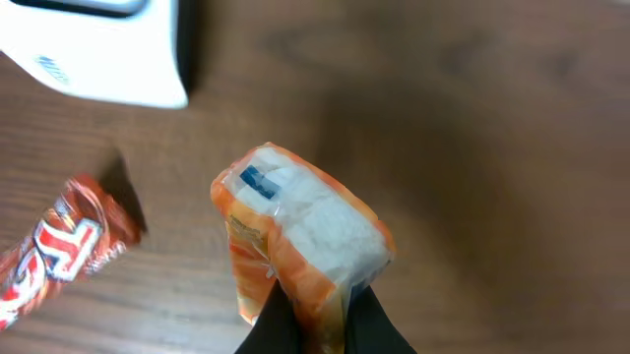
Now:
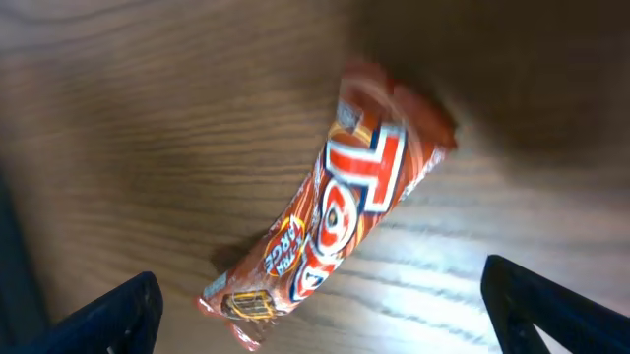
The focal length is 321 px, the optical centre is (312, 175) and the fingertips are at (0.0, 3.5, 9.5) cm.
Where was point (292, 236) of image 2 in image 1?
out of view
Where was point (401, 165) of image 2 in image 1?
[92, 248]
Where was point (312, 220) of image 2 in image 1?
[7, 278]
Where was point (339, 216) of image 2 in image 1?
[27, 277]
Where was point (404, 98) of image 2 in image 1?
[109, 206]
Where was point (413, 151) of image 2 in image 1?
[102, 241]
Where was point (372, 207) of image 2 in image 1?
[58, 274]
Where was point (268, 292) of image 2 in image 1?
out of view
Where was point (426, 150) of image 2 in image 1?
[112, 242]
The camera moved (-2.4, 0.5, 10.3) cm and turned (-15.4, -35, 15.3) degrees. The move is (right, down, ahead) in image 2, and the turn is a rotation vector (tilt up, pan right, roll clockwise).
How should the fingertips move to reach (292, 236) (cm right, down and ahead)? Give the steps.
In image 1: out of view, so can't triangulate
Depth ≈ 16.1 cm
Right of the camera = (x - centre x) · depth / focal length = (292 - 312) · 16.1 / 321 = -1.0 cm
Down from the camera = (y - centre y) · depth / focal length = (236 - 175) · 16.1 / 321 = 3.1 cm
Offset = (right, down, depth) - fingertips = (-1.0, 3.1, 16.1) - (0.0, 3.5, 9.5) = (-1.0, -0.4, 6.6) cm
Between the fingers? no
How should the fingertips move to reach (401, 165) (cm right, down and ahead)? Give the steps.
In image 1: (92, 248)
Lens distortion: small
With the camera's turn undone = (92, 248) rotated by (15.4, 35, -15.3) degrees = (327, 175)
Shift in x = 327 - 401 = -74 px
Pixels from centre = 327 - 312 = 15 px
Depth = (focal length · move right - pixels from centre · move ahead) / shift = (321 · (-2.4) - 15 · 10.3) / (-74) = (-770.4 - 154.5) / (-74) = -924.9 / (-74) = 12.5 cm
Right of the camera = (x - centre x) · depth / focal length = (401 - 312) · 12.5 / 321 = 3.5 cm
Down from the camera = (y - centre y) · depth / focal length = (165 - 175) · 12.5 / 321 = -0.4 cm
Offset = (right, down, depth) - fingertips = (3.5, -0.4, 12.5) - (0.0, 3.5, 9.5) = (3.5, -3.9, 3.0) cm
Between the fingers? no
